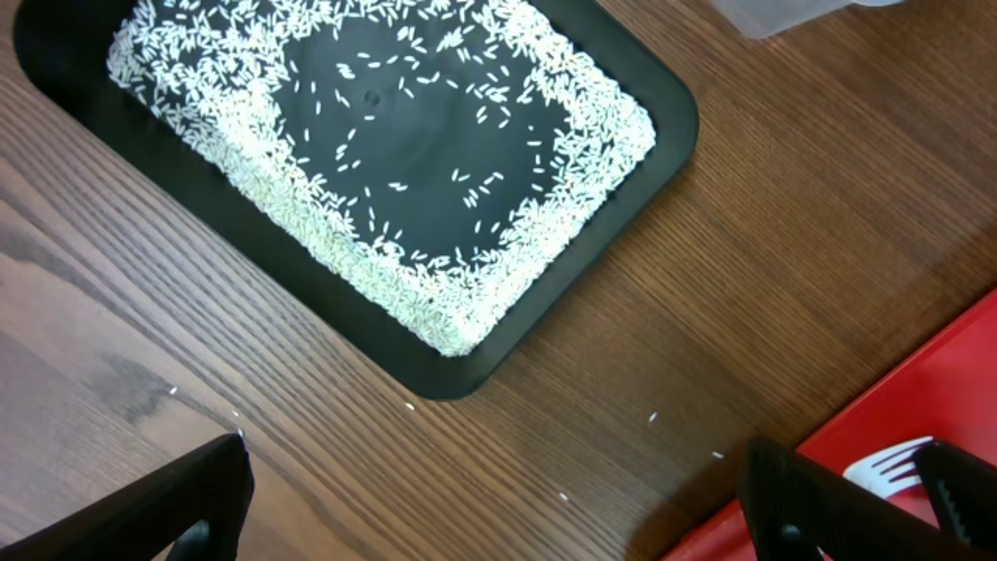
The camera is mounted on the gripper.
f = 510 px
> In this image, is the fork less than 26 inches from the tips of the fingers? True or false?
True.
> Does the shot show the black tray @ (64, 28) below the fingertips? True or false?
False.
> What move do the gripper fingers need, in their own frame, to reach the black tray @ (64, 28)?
Left: 8.2 inches, up: 3.0 inches, forward: 7.9 inches.
